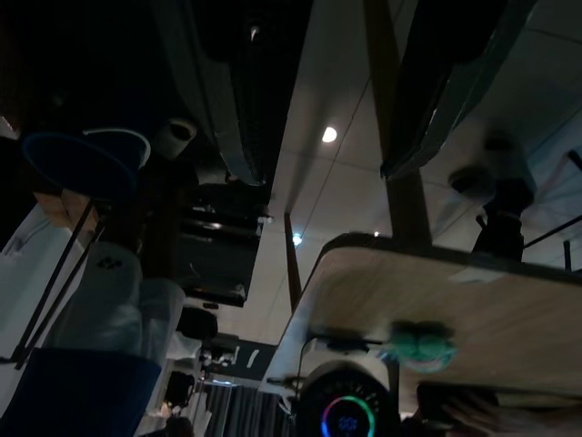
**What distance separates point (421, 219) from the camera? A rough figure will do.**
17 in

**What distance separates point (85, 210) from the camera? A rough figure will do.**
50 in

**What distance separates point (495, 289) from the camera? A rough figure will do.**
13 in

**What distance separates point (86, 289) from the camera? A rough figure will do.**
36 in

**What distance separates point (530, 323) from the camera? A rough figure will do.**
16 in

**What distance separates point (316, 295) from the camera? A rough figure will do.**
16 in

